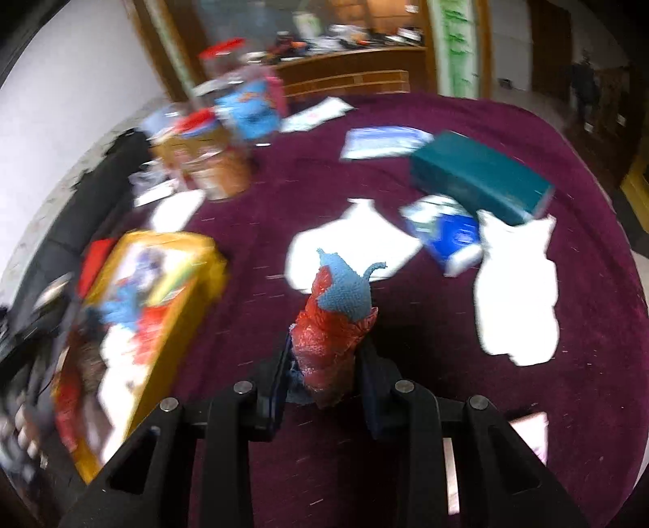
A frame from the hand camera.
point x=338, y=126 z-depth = 40.5 cm
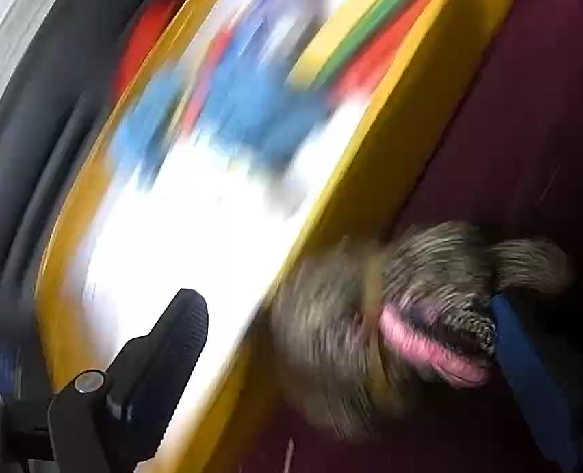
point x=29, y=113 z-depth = 97.0 cm
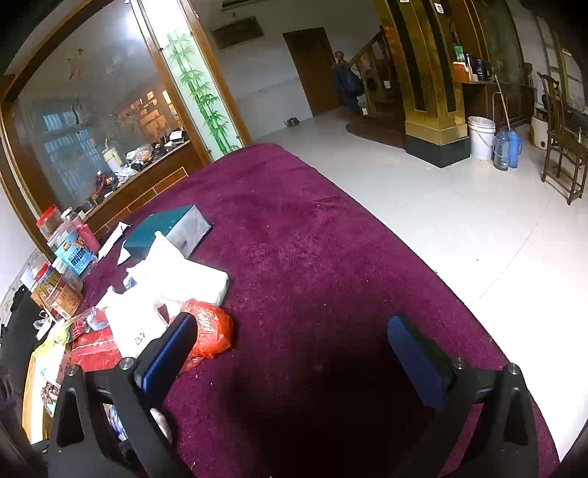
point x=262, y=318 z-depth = 18.6 cm
